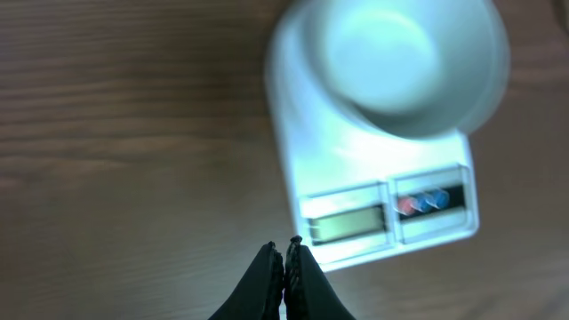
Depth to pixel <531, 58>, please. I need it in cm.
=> About 28.4 centimeters from the camera.
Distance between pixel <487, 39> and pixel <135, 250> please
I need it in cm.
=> Straight line: 29.3 centimeters.
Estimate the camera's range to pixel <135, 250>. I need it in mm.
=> 223 millimeters or so.
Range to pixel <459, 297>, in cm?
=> 25.5 centimeters.
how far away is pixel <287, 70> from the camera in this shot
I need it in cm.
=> Estimated at 21.4 centimeters.
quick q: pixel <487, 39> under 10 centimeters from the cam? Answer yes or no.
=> no
